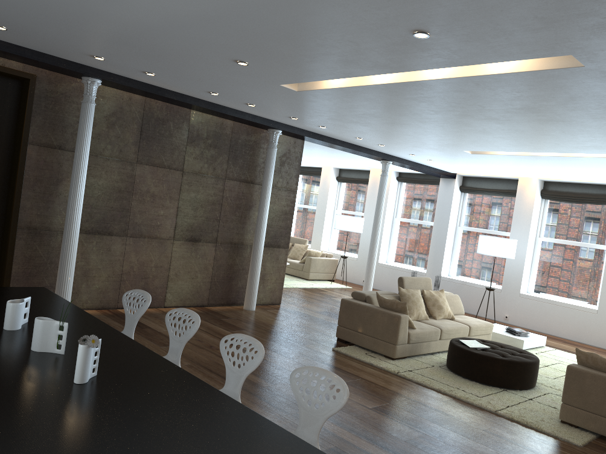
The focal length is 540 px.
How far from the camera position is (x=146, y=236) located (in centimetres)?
745

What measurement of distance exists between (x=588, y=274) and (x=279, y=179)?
622 centimetres

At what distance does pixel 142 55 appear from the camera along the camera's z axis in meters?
5.35

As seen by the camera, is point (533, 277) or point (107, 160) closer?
point (107, 160)

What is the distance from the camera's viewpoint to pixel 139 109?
7.15m

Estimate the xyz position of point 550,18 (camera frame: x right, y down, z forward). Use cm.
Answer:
(143, -120, 309)

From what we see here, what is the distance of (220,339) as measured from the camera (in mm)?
6485

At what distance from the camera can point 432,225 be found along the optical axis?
41.9 feet

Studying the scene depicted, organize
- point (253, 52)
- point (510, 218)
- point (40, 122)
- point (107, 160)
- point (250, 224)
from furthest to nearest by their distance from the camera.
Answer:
point (510, 218), point (250, 224), point (107, 160), point (40, 122), point (253, 52)

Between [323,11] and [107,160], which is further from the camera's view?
[107,160]

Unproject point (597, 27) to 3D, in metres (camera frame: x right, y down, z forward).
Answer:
(1.71, -1.16, 3.11)

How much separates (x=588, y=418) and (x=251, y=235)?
5.38 meters

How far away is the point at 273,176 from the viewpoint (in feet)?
29.2

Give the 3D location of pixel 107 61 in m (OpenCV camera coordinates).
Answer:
(-2.13, -1.81, 5.82)

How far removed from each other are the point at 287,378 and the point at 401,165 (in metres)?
6.57

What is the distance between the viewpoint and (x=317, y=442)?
9.37 feet

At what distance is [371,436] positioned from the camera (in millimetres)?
4240

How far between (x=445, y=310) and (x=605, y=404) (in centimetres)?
314

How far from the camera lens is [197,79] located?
6.10 meters

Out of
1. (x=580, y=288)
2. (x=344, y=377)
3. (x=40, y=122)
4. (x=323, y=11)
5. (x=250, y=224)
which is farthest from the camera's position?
(x=580, y=288)

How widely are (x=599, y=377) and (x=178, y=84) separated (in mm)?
5523

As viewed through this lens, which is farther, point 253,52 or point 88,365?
point 253,52

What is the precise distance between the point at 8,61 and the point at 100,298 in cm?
307
